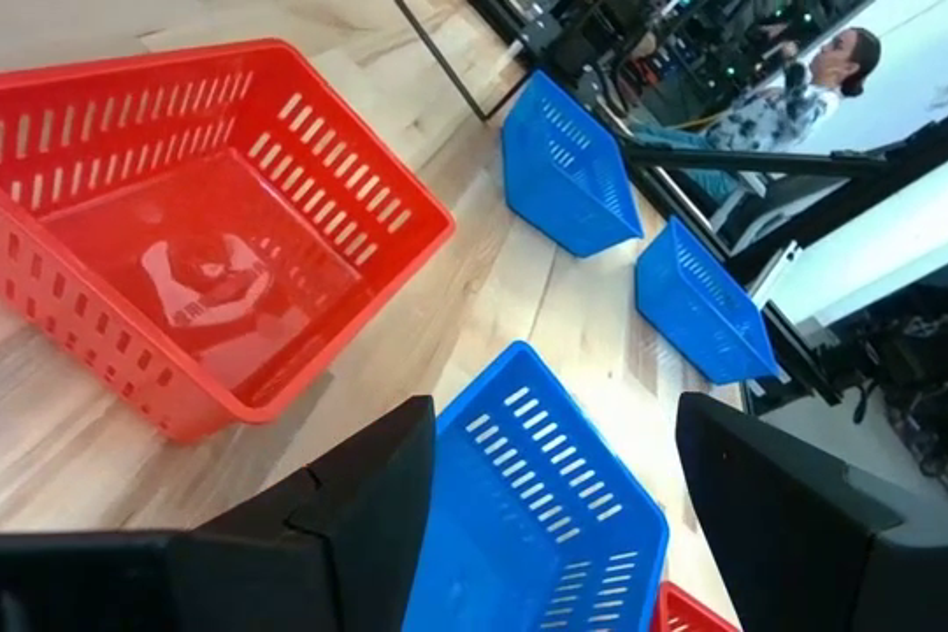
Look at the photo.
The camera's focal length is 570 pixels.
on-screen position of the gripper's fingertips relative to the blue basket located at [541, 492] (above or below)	above
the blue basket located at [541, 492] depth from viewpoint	11.0 inches
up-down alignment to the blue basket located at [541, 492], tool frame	4.7 inches down
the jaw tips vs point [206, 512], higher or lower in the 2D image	higher
